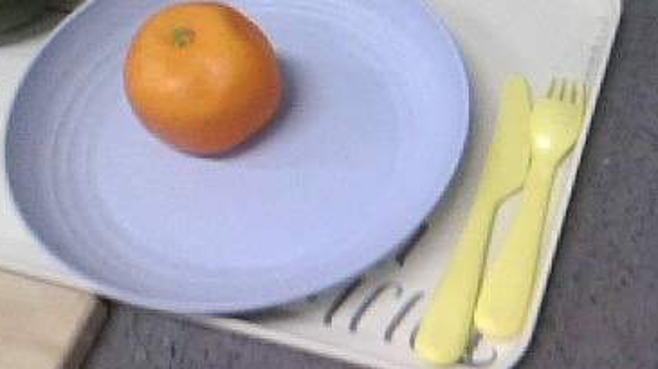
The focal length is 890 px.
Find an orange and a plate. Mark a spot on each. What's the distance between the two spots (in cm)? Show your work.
Orange: pixel (202, 72), depth ≈ 39.8 cm
Plate: pixel (258, 225), depth ≈ 42.6 cm
Offset in the image plane ≈ 7.0 cm
Depth offset = 42.6 - 39.8 = 2.8 cm
Straight-line distance = √(offset in the image plane² + depth offset²) = √(7.0² + 2.8²) = 7.5 cm
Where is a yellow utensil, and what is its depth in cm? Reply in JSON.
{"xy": [444, 333], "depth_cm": 38.8}
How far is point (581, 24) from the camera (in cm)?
47.9
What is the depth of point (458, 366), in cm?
38.3
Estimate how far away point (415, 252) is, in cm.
41.3
